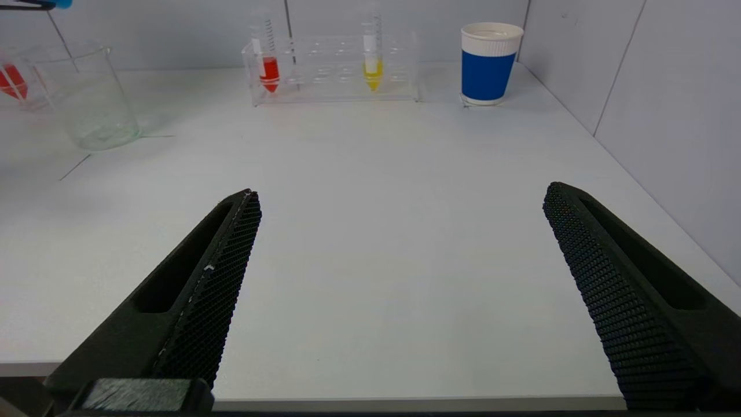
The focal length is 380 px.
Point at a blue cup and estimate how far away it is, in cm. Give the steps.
Pixel: (490, 39)
Endpoints: (462, 63), (513, 63)
Apparent size = 513 − 462 = 51 px
Real size ≈ 6.4 cm
Depth = focal length × real size ÷ apparent size = 380 × 6.4 ÷ 51 = 47.7 cm
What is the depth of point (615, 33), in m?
0.393
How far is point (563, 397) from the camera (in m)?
0.205
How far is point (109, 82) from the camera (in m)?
0.424
